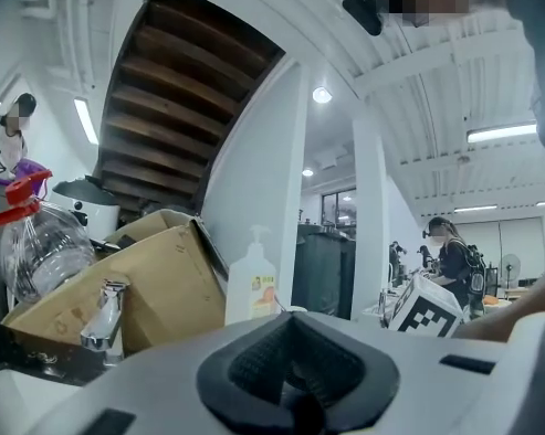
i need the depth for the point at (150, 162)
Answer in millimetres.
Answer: 1626
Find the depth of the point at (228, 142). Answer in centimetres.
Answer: 202.2
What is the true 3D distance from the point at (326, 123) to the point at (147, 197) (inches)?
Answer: 183.7
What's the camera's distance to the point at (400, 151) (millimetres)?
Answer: 2142
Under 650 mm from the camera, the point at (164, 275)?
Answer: yes
